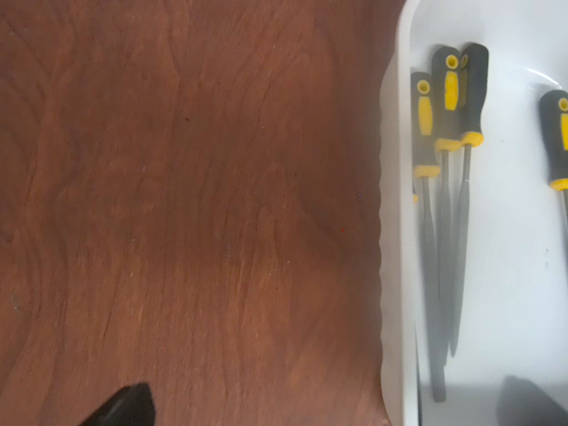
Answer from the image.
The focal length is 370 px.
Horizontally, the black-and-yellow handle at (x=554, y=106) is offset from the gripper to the right.
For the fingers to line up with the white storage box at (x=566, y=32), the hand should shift 15.5 centimeters to the right.
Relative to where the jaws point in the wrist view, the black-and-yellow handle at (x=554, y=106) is 1.4 centimeters up.
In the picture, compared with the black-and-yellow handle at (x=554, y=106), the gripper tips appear lower.
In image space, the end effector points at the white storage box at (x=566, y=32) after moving up.
